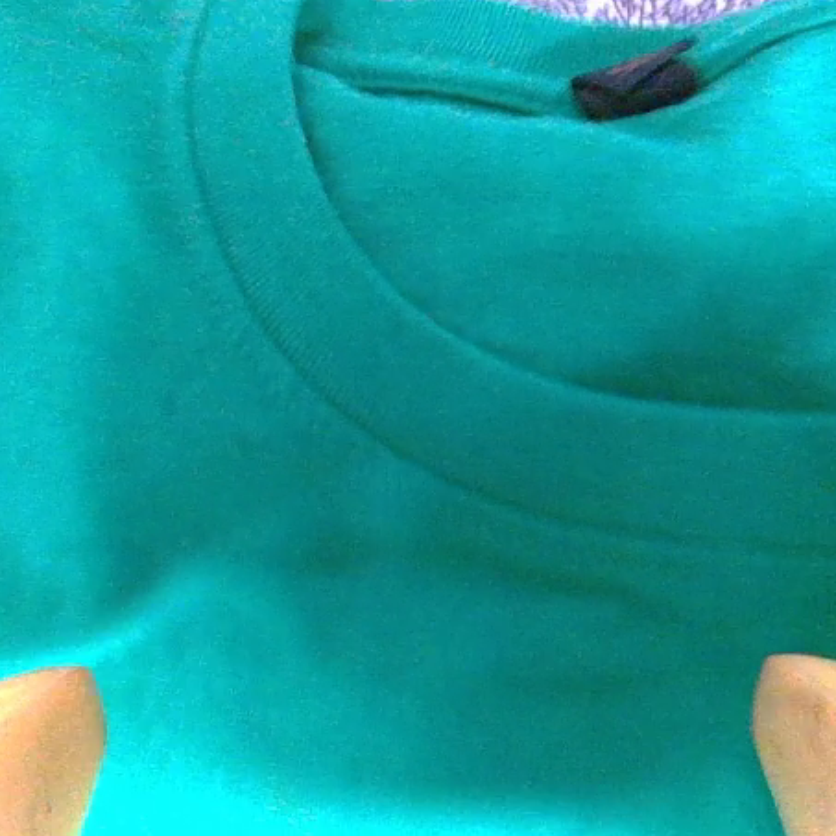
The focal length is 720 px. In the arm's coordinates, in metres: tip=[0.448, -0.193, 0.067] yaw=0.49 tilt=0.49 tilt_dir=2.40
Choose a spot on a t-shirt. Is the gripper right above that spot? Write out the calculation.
T-shirt: at (419, 416)
Where the gripper would land: (452, 638)
Offset right in the picture ≈ -0.005 m
Offset up in the picture ≈ 0.037 m
Picture right, in the arm's axes = (cos(yaw), sin(yaw)) = (cos(0.49), sin(0.49)) = (0.882, 0.471)
Picture up, in the arm's axes = (-sin(yaw), cos(yaw)) = (-0.471, 0.882)
Move = offset right × picture right + offset up × picture up = -0.005 × (0.882, 0.471) + 0.037 × (-0.471, 0.882) = (-0.022, 0.030) m
New position = tip + move = (0.448, -0.193) + (-0.022, 0.030) = (0.426, -0.163) m
Distance to move = √((-0.022)² + 0.030²) = 0.037 m
Lined up (within 0.02 m)? 0.037 ≥ 0.02, so no
